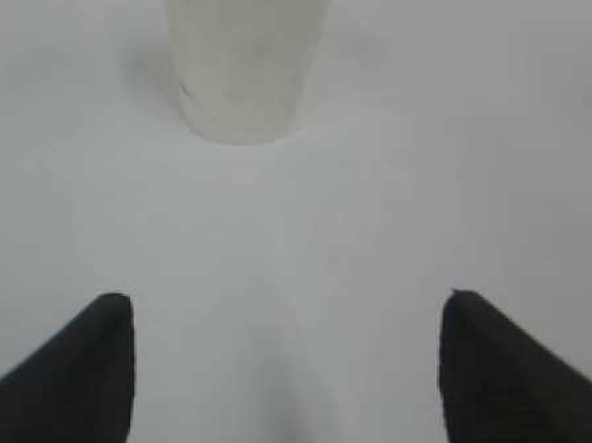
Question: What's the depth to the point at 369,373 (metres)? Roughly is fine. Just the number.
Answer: 0.21

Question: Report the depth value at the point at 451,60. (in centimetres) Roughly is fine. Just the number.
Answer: 35

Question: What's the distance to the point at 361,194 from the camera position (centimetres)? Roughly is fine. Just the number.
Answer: 27

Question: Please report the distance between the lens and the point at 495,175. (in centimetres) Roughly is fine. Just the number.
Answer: 29

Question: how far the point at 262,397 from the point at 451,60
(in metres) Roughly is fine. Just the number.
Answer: 0.22

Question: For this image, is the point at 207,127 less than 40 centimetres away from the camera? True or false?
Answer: True

